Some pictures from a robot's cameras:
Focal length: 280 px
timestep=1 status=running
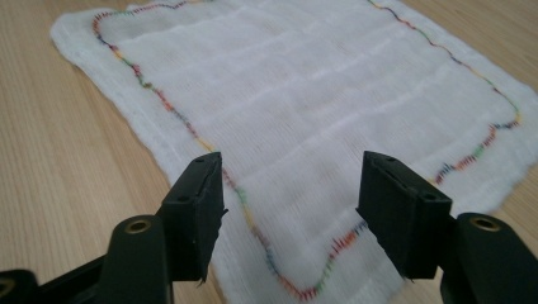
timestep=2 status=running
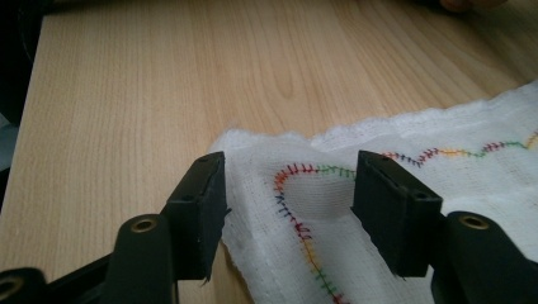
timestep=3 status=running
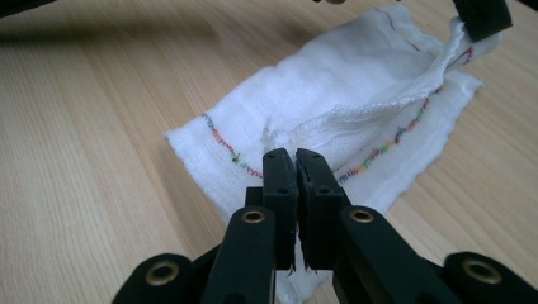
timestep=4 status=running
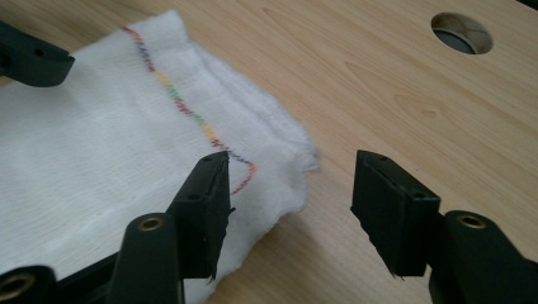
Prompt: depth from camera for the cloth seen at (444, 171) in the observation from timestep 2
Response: 12.8 cm.

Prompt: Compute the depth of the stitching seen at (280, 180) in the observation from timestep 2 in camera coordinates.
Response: 11.1 cm.

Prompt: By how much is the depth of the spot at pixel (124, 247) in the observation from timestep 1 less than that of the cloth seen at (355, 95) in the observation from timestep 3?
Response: 15.7 cm.

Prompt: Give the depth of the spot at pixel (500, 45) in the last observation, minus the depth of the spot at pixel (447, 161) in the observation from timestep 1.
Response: 3.9 cm.

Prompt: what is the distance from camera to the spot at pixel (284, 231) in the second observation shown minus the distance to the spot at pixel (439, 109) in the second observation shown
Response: -4.0 cm.

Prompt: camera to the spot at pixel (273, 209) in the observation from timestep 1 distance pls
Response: 15.0 cm.

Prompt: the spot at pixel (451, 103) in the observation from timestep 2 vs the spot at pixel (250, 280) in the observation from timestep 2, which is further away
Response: The spot at pixel (451, 103) in the observation from timestep 2.

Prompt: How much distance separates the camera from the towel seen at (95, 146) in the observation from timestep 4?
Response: 13.9 cm.

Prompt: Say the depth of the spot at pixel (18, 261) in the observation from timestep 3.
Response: 13.6 cm.

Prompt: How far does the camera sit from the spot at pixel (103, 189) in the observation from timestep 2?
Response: 11.4 cm.

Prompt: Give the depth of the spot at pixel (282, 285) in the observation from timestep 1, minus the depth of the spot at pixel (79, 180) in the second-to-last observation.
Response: -3.2 cm.

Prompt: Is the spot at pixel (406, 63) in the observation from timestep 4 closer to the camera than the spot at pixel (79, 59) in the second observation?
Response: No.

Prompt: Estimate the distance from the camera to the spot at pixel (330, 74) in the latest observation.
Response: 18.2 cm.

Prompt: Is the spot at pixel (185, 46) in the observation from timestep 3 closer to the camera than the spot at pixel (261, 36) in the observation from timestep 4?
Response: No.

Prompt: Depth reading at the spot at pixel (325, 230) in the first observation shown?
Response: 14.7 cm.

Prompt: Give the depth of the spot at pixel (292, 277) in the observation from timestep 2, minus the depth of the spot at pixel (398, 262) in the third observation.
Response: 4.6 cm.

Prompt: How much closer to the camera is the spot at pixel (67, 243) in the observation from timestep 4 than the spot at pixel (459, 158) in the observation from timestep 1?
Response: 8.5 cm.

